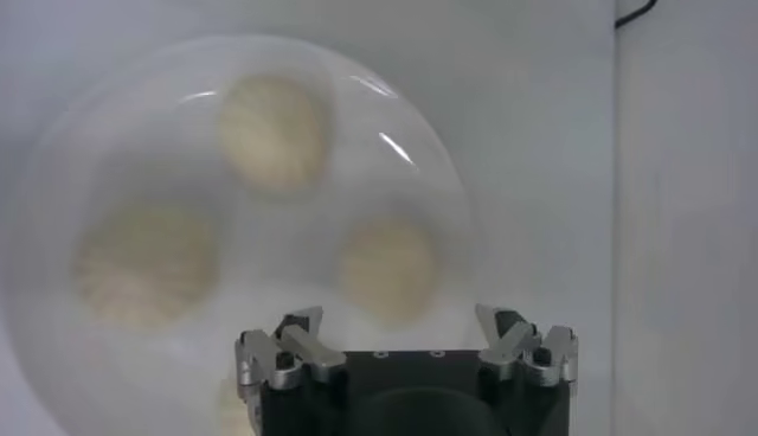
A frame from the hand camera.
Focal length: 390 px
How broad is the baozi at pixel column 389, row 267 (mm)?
~82 mm
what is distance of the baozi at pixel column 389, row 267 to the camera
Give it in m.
~0.314 m
